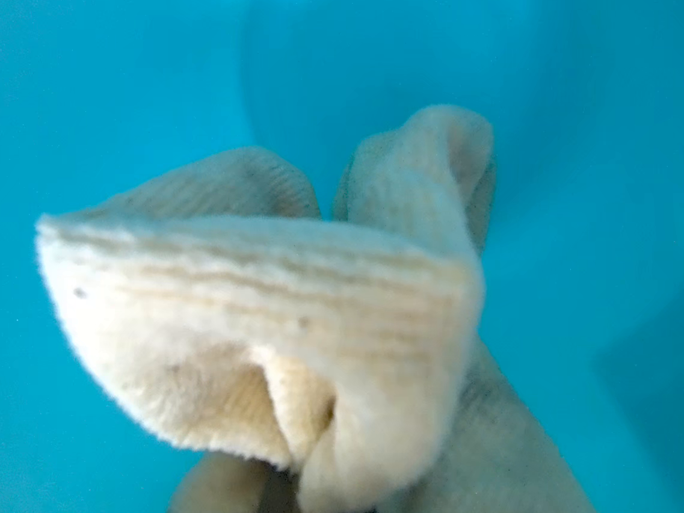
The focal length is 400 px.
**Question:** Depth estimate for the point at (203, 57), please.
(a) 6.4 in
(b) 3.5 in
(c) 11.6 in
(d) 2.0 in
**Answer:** (a)

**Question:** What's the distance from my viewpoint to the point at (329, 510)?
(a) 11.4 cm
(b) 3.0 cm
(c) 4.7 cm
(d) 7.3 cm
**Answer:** (d)

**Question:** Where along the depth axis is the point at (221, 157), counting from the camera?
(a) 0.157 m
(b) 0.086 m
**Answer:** (b)

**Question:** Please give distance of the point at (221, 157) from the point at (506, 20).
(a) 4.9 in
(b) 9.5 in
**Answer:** (a)

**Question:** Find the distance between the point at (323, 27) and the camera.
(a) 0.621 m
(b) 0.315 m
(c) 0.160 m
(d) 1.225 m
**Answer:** (c)

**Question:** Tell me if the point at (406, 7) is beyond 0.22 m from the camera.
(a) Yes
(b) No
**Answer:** (b)

